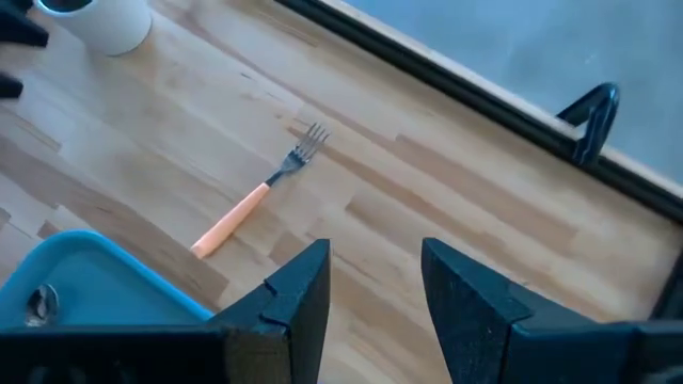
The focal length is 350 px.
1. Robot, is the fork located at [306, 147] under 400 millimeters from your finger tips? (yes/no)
Yes
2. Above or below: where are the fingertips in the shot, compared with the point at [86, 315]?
Above
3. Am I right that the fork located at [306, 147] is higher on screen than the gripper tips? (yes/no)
Yes
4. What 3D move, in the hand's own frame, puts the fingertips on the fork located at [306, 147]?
Left 61 millimeters / down 40 millimeters / forward 312 millimeters
